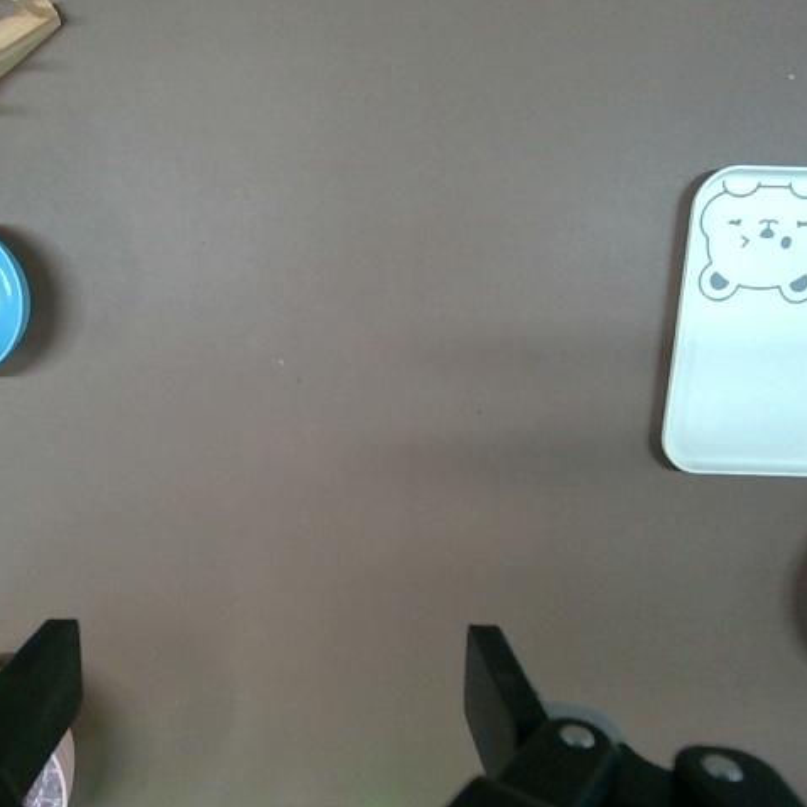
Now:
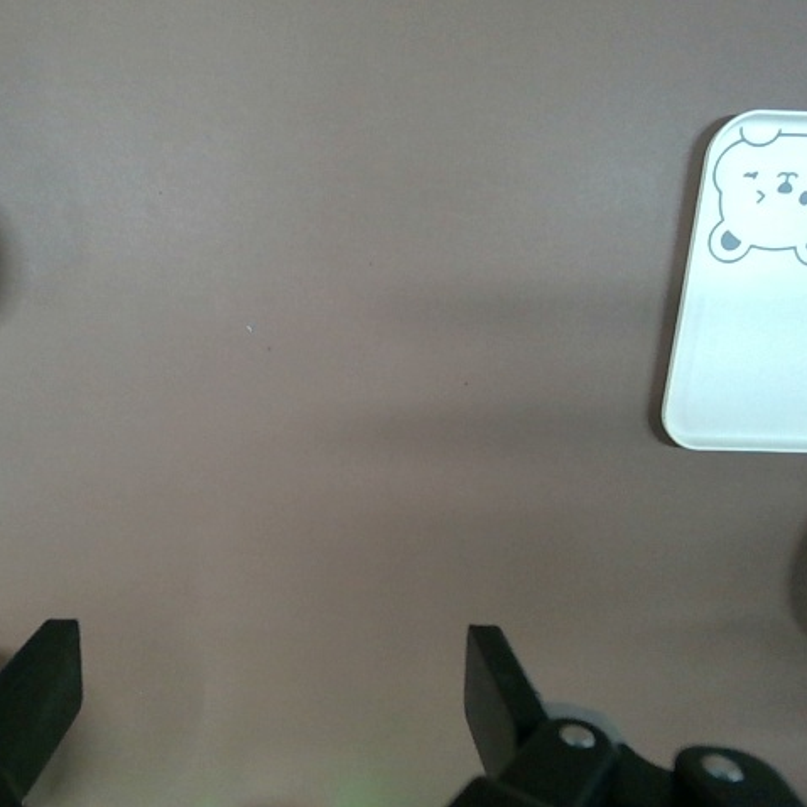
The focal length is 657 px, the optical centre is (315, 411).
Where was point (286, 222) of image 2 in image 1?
[314, 267]
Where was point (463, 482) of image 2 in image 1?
[477, 503]
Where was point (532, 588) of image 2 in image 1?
[544, 605]
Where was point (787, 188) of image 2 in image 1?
[769, 233]
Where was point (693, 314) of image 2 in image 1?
[687, 348]
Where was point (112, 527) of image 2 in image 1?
[154, 543]
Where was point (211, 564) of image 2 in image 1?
[244, 579]
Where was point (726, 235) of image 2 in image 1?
[715, 276]
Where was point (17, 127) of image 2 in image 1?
[81, 187]
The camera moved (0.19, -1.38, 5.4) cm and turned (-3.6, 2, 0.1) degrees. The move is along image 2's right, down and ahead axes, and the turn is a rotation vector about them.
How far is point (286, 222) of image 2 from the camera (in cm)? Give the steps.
Match in image 1: (314, 267)
Lens distortion: small
Without the rotation = (314, 267) rotated by (3.6, -2, -0.1) degrees = (291, 223)
Parallax in x = 291 - 286 = 5 px, too small to triangulate
Depth by eye ≈ 51.2 cm
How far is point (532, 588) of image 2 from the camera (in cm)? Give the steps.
Match in image 1: (544, 605)
Lens distortion: small
Without the rotation = (544, 605) rotated by (3.6, -2, -0.1) degrees = (515, 559)
Parallax in y = 559 - 588 = -29 px
Pixels from centre = 559 - 411 = 148 px
Depth = (focal length × move down - pixels from centre × move ahead) / parallax = (657 × (-1.38) - 148 × 5.4) / (-29) = (-906.66 - 799.2) / (-29) = -1705.86 / (-29) = 58.8 cm
